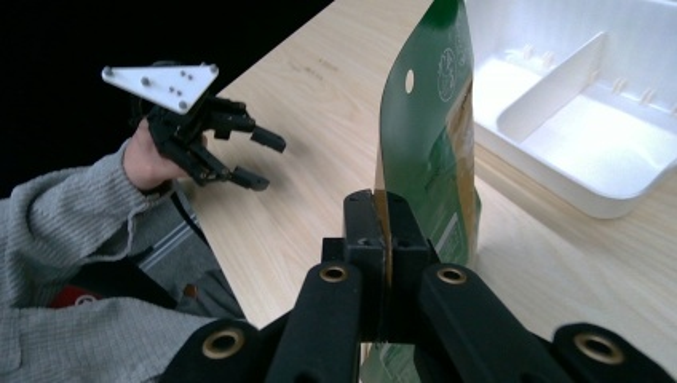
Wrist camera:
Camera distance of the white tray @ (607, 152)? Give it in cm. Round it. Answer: 31 centimetres.
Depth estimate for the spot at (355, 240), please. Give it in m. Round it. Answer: 0.08 metres.
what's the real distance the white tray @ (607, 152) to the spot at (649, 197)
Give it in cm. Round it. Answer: 5 centimetres.
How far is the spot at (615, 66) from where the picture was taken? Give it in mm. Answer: 315 millimetres.
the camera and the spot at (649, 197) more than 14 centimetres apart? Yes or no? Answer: Yes.
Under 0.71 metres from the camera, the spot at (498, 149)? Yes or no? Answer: Yes.
